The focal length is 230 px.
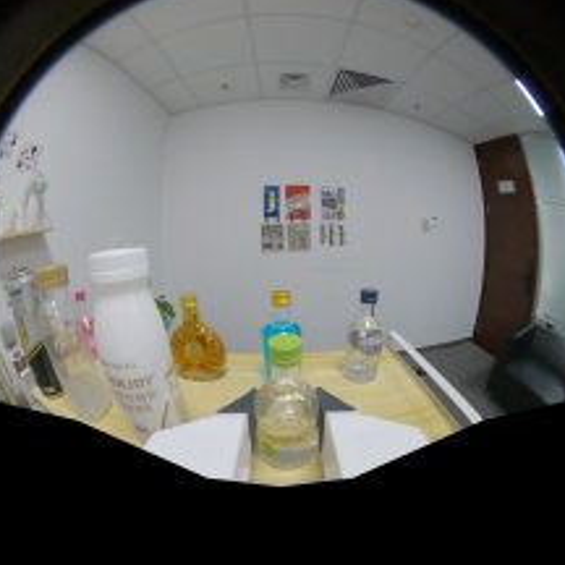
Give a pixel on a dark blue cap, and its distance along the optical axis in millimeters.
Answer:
(370, 296), 210 millimeters

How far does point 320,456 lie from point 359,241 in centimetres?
191.6

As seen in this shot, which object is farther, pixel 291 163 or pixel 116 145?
pixel 291 163

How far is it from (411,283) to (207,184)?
207.2cm

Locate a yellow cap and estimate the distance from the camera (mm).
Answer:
(281, 299), 210 mm

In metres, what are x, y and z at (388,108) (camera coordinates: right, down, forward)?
(1.040, -1.695, 1.533)

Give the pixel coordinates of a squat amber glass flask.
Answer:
[197, 343]

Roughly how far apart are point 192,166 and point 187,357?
1996mm

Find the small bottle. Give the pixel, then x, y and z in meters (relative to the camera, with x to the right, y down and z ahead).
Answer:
(286, 411), at (0.002, 0.071, 0.111)

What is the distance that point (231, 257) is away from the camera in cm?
188.6

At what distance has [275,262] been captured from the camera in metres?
1.90

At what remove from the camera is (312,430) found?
113 millimetres

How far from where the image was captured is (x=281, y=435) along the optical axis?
0.11 m

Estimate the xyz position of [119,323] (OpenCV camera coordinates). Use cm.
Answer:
(-8.7, 2.2, 9.7)

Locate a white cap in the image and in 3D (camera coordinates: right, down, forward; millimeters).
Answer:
(119, 265), at (-84, -9, 96)

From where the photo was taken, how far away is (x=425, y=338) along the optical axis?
2.06m

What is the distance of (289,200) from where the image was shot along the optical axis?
1.80 m

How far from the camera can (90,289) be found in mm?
962

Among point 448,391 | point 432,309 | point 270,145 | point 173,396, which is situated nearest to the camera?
point 173,396

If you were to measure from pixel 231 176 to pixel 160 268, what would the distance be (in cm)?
101.7

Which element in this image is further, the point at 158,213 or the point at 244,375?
the point at 158,213

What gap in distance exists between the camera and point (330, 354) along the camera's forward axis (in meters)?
0.29
